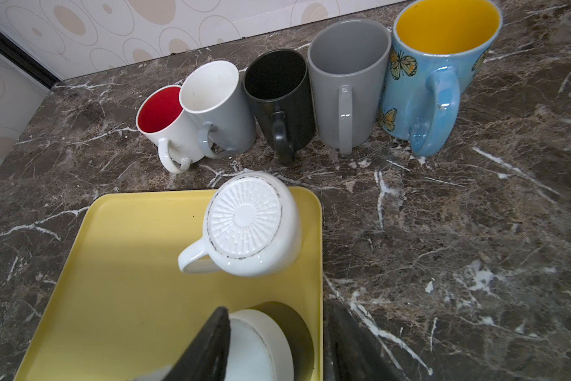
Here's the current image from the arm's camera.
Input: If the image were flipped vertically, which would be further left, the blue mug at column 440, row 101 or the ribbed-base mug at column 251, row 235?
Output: the ribbed-base mug
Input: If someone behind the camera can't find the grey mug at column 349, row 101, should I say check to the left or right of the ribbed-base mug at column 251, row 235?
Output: right
